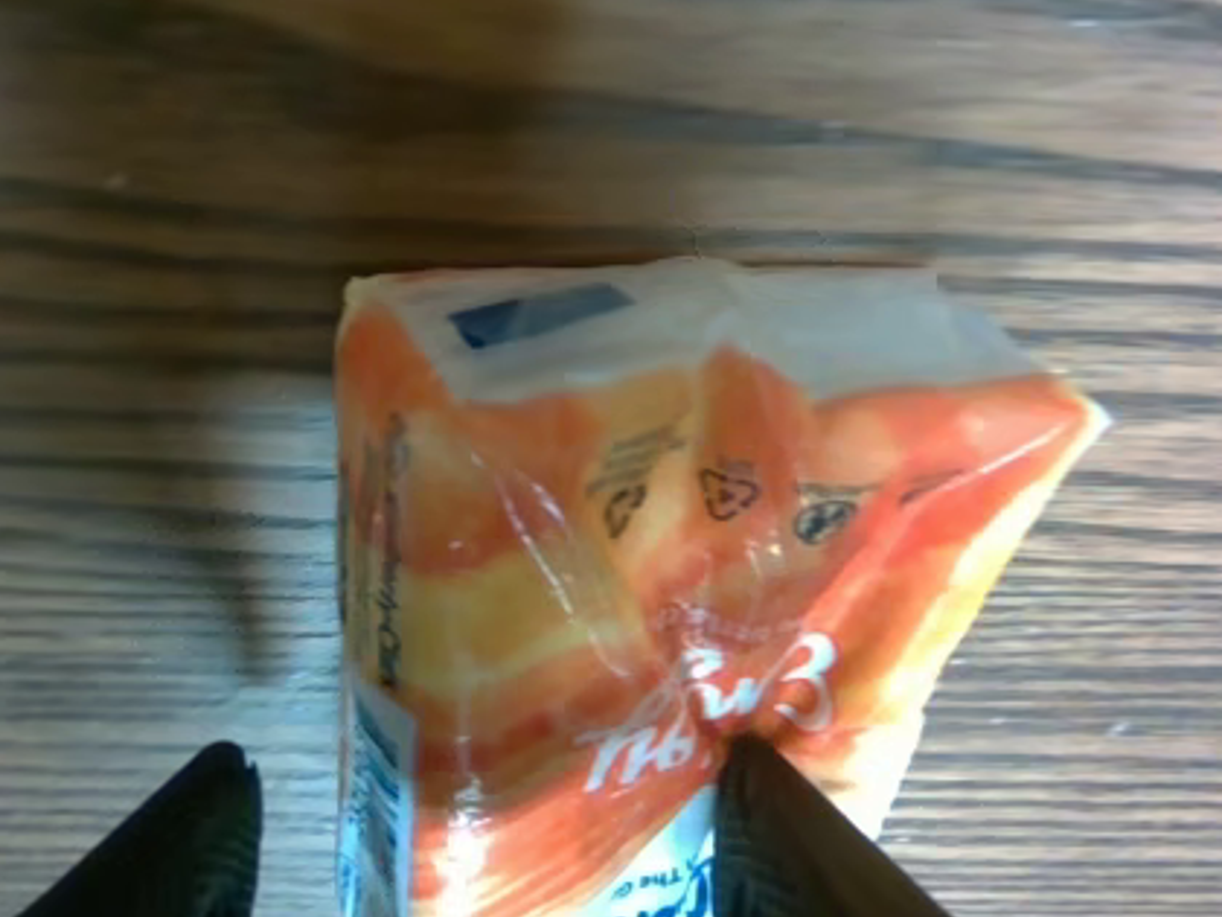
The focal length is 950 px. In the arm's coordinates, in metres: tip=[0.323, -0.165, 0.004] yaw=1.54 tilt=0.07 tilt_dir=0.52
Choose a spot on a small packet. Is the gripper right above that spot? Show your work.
Small packet: at (708, 467)
Where the gripper would land: (465, 794)
Gap right in the picture ≈ 0.019 m
Gap up in the picture ≈ 0.040 m
Picture right, in the arm's axes = (cos(yaw), sin(yaw)) = (cos(1.54), sin(1.54)) = (0.031, 1.000)
Picture up, in the arm's axes = (-sin(yaw), cos(yaw)) = (-1.000, 0.031)
Move = gap right × picture right + gap up × picture up = 0.019 × (0.031, 1.000) + 0.040 × (-1.000, 0.031) = (-0.039, 0.020) m
New position = tip + move = (0.323, -0.165) + (-0.039, 0.020) = (0.284, -0.145) m
Length of the move = √((-0.039)² + 0.020²) = 0.044 m
Lined up (within 0.02 m)? 0.044 ≥ 0.02, so no
